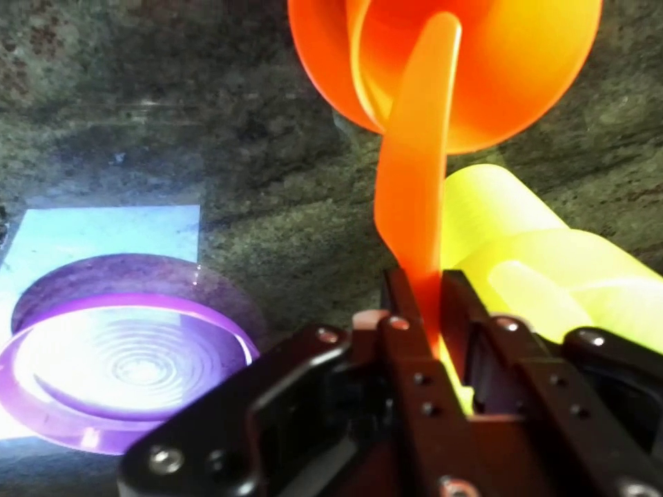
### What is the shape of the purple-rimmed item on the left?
Round and dish-like.

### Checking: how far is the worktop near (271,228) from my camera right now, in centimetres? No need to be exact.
about 31 centimetres

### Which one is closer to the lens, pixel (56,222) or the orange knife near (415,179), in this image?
the orange knife near (415,179)

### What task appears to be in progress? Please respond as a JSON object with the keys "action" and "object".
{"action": "holding and moving", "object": "orange knife"}

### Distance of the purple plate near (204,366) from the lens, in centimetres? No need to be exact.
about 38 centimetres

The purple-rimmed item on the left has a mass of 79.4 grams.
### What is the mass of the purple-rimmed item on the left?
The purple-rimmed item has a mass of 79.4 grams.

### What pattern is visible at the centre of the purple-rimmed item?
It shows a pattern of concentric rings.

